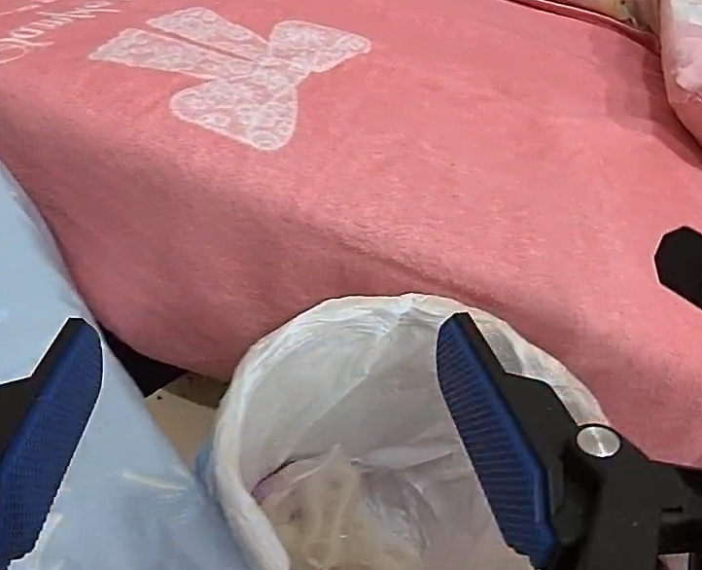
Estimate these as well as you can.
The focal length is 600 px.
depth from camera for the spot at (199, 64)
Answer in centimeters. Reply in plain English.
The distance between the lens and the spot at (199, 64) is 52.1 centimeters.
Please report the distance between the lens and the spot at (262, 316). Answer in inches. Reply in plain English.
Along the camera's viewing axis, the spot at (262, 316) is 19.3 inches out.
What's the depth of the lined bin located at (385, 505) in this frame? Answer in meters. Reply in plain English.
The range from the camera to the lined bin located at (385, 505) is 0.523 meters.
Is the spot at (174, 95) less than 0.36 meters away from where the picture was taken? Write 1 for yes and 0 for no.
0
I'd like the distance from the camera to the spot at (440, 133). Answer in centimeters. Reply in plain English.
Measured from the camera, the spot at (440, 133) is 53.6 centimeters away.
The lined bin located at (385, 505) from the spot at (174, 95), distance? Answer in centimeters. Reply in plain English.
A straight line from the lined bin located at (385, 505) to the spot at (174, 95) would be 40.6 centimeters long.
